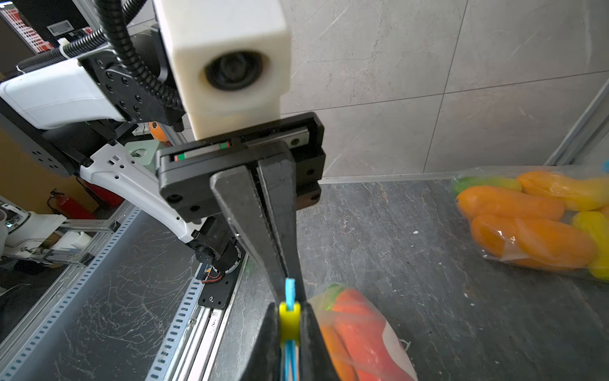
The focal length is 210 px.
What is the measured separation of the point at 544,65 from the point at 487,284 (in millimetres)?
396

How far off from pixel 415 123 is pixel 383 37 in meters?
0.201

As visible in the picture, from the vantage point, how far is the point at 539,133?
0.480 metres

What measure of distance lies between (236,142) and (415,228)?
0.464 metres

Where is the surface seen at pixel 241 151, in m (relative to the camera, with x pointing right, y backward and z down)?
(-0.030, -0.121, -0.021)

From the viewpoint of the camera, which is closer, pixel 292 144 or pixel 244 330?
pixel 292 144

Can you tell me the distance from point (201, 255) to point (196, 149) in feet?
1.124

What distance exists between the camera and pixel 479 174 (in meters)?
0.481

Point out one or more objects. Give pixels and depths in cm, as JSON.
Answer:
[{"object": "blue zipper strip", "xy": [290, 289], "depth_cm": 8.9}]

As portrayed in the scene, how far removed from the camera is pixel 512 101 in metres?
0.449

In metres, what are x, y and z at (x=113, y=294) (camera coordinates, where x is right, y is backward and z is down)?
(-0.446, -0.527, 0.238)

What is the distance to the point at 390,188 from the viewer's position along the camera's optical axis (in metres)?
0.548

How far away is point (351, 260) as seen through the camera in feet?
1.477

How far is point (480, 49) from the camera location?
15.89 inches

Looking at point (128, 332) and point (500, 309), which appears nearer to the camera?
point (500, 309)

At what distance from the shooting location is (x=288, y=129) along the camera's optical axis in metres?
0.134

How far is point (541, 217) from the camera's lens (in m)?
0.352

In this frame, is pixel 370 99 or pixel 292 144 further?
pixel 370 99
